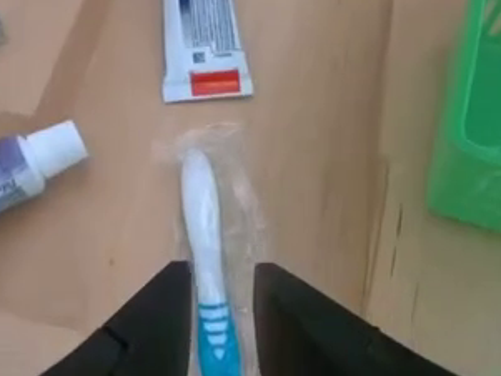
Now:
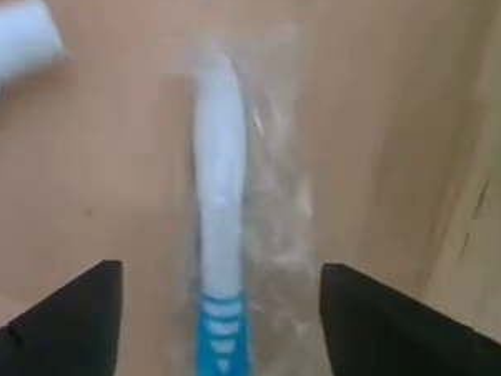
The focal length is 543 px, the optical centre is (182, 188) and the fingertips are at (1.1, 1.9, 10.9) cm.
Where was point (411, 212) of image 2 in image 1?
[349, 238]
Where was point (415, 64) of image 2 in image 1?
[331, 139]
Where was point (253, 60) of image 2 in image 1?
[217, 147]
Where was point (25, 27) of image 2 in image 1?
[63, 139]
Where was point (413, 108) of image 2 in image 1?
[336, 167]
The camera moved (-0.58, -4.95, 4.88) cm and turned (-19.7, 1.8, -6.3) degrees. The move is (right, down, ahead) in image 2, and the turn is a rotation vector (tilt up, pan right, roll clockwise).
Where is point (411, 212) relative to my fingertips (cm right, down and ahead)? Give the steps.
Same point in image 1: (349, 238)
Lens distortion: small
Without the rotation = (349, 238) rotated by (19.7, -1.8, 6.3) degrees = (338, 67)
Parallax in y = 67 - 212 = -145 px
Pixels from centre = 67 - 188 = -121 px
Depth = (focal length * move down - pixels from centre * move ahead) / parallax = (543 * (-4.95) - (-121) * 4.88) / (-145) = (-2687.85 - (-590.48)) / (-145) = -2097.37 / (-145) = 14.5 cm
Right of the camera = (x - centre x) * depth / focal length = (411 - 182) * 14.5 / 543 = 6.1 cm
Down from the camera = (y - centre y) * depth / focal length = (212 - 188) * 14.5 / 543 = 0.6 cm
From the fingertips = (right, down, depth) - fingertips = (6.1, 0.6, 14.5) - (1.1, 1.9, 10.9) = (5.0, -1.3, 3.6) cm
Is that point where the fingertips would close? no
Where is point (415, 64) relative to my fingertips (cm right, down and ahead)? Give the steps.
Same point in image 1: (331, 139)
Lens distortion: small
Without the rotation = (331, 139) rotated by (19.7, -1.8, 6.3) degrees = (341, -44)
Parallax in y = -44 - 64 = -108 px
Pixels from centre = -44 - 188 = -232 px
Depth = (focal length * move down - pixels from centre * move ahead) / parallax = (543 * (-4.95) - (-232) * 4.88) / (-108) = (-2687.85 - (-1132.16)) / (-108) = -1555.69 / (-108) = 14.4 cm
Right of the camera = (x - centre x) * depth / focal length = (415 - 182) * 14.4 / 543 = 6.2 cm
Down from the camera = (y - centre y) * depth / focal length = (64 - 188) * 14.4 / 543 = -3.3 cm
From the fingertips = (right, down, depth) - fingertips = (6.2, -3.3, 14.4) - (1.1, 1.9, 10.9) = (5.1, -5.2, 3.5) cm
Is that point where the fingertips would close? no
